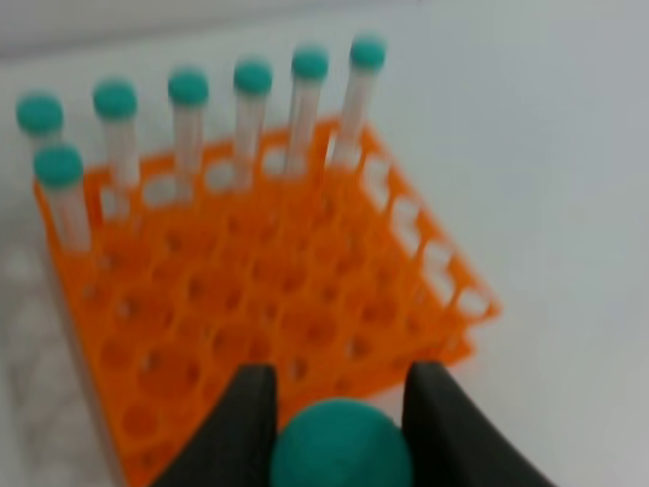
Prompt: Depth to the spot at 260,143, please. In inches, please.
Response: 16.9

Prompt: Depth to the bright orange gridded plastic rack at 255,303, please. In inches, please.
Response: 14.6

Prompt: Depth to the spot at 369,178, please. In inches, please.
Response: 18.2

Prompt: Depth to the spot at 332,193, please. In inches, please.
Response: 18.0

Prompt: Depth to the spot at 50,361, please. In inches, please.
Response: 15.5

Prompt: Depth to the spot at 44,116, please. In inches, please.
Response: 13.7

Prompt: How far is the spot at 568,462 from where the picture was taken? In inches, please.
Response: 16.0

